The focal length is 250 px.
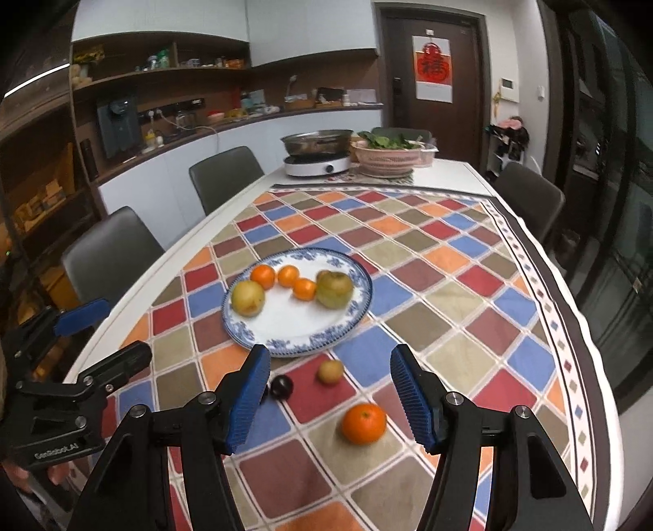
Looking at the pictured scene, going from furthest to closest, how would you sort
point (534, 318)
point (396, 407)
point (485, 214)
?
1. point (485, 214)
2. point (534, 318)
3. point (396, 407)

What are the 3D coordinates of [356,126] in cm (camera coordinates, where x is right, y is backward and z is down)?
(19.9, -166.2, -118.8)

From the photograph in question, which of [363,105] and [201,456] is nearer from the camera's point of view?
[201,456]

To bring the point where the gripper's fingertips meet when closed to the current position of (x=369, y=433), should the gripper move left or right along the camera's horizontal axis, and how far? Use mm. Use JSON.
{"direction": "right", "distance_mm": 32}

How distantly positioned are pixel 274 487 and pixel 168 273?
1.477ft

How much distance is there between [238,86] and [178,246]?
2156mm

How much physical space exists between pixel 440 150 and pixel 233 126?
1804mm

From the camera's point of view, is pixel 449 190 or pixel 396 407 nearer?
pixel 396 407

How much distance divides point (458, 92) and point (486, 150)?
0.598 metres

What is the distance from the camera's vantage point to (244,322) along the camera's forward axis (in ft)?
1.050

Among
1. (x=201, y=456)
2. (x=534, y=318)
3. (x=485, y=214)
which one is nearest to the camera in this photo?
(x=201, y=456)

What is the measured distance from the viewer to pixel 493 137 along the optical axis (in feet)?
5.111

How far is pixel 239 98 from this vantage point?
5.907 feet

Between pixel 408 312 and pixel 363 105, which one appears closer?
pixel 408 312

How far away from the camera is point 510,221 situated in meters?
0.503

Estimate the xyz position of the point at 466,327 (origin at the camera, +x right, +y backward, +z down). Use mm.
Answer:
(176, -289, 59)

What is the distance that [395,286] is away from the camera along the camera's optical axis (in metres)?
0.361

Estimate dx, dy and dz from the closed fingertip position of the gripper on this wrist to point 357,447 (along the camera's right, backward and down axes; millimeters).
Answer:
(24, -67, 117)

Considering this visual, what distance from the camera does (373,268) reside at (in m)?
0.400

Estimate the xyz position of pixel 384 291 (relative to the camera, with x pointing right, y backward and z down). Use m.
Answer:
(0.078, -0.356, 0.015)

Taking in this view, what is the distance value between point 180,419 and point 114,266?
0.895 m

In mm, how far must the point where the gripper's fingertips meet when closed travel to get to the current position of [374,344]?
171

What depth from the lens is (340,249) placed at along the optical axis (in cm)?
44.9

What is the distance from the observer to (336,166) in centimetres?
77.8

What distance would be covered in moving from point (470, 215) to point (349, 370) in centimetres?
49.4

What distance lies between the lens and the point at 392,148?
78.0 cm

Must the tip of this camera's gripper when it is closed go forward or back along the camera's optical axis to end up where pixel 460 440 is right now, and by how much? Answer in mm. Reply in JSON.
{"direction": "back", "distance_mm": 74}
